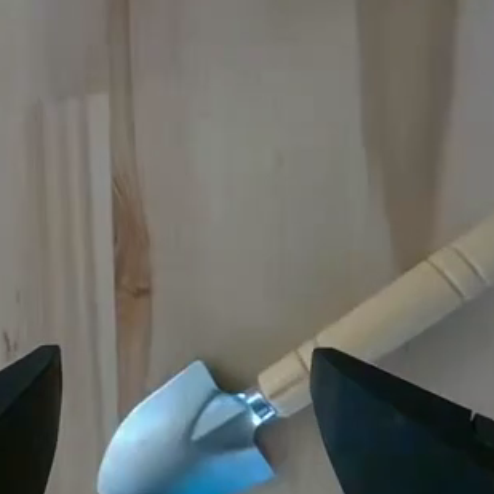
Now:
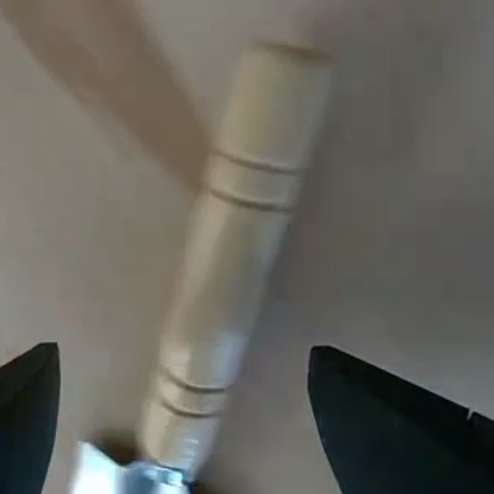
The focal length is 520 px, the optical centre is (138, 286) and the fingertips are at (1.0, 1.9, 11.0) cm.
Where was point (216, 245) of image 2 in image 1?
[414, 291]
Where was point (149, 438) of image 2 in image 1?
[266, 378]
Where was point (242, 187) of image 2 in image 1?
[453, 271]
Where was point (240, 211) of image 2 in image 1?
[443, 283]
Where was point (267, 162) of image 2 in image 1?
[477, 268]
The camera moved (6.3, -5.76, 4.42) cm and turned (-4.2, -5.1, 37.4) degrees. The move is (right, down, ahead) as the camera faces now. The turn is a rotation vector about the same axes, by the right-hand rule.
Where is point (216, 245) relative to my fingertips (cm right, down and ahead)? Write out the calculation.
Match in image 1: (414, 291)
Lens distortion: small
Corrected for the turn = (414, 291) rotated by (4.2, 5.1, -37.4) degrees = (407, 60)
Shift in x = 407 - 216 = 191 px
Pixels from centre = 407 - 138 = 269 px
Depth = (focal length × move right - pixels from centre × move ahead) / shift = (520 × 6.3 - 269 × 4.42) / 191 = (3276 - 1188.98) / 191 = 2087.02 / 191 = 10.9 cm
Right of the camera = (x - centre x) × depth / focal length = (216 - 138) × 10.9 / 520 = 1.6 cm
Down from the camera = (y - centre y) × depth / focal length = (245 - 286) × 10.9 / 520 = -0.9 cm
From the fingertips = (right, down, depth) - fingertips = (1.6, -0.9, 10.9) - (1.0, 1.9, 11.0) = (0.6, -2.8, -0.1) cm
Between the fingers? no
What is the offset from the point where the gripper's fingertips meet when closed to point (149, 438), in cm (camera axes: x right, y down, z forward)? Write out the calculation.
Match in image 1: (266, 378)
Lens distortion: small
Corrected for the turn = (266, 378) rotated by (4.2, 5.1, -37.4) degrees = (331, 230)
Shift in y = 230 - 438 = -208 px
Pixels from centre = 230 - 286 = -56 px
Depth = (focal length × move down - pixels from centre × move ahead) / shift = (520 × (-5.76) - (-56) × 4.42) / (-208) = (-2995.2 - (-247.52)) / (-208) = -2747.68 / (-208) = 13.2 cm
Right of the camera = (x - centre x) × depth / focal length = (149 - 138) × 13.2 / 520 = 0.3 cm
Down from the camera = (y - centre y) × depth / focal length = (438 - 286) × 13.2 / 520 = 3.9 cm
From the fingertips = (right, down, depth) - fingertips = (0.3, 3.9, 13.2) - (1.0, 1.9, 11.0) = (-0.7, 2.0, 2.2) cm
Between the fingers? no
